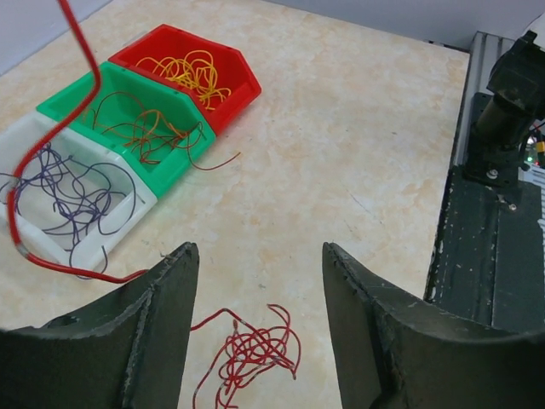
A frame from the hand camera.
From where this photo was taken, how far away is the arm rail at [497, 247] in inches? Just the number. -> 17.5
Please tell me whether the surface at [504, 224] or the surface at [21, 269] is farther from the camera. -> surface at [504, 224]
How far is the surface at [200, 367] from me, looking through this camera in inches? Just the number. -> 13.7
